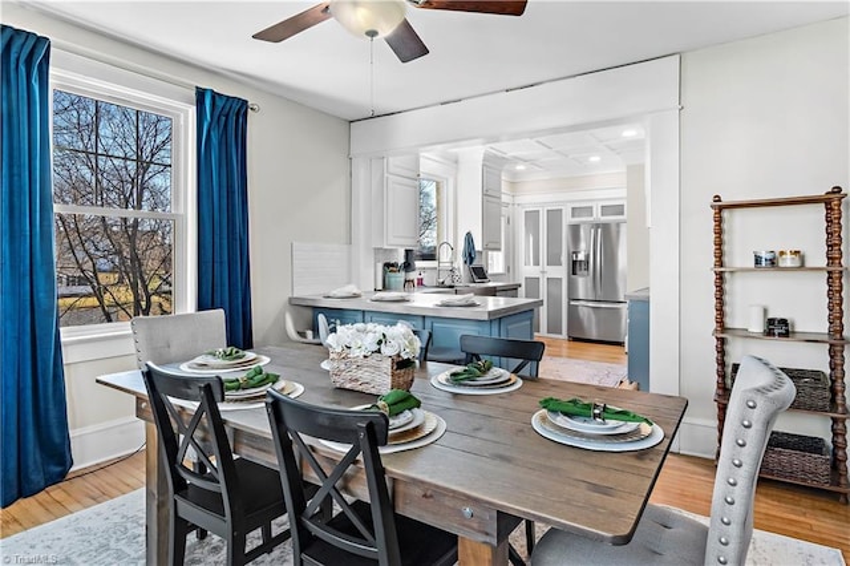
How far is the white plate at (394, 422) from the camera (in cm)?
137.2
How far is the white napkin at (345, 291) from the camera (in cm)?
416.8
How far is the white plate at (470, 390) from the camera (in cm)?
180.5
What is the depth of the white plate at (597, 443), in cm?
128.3
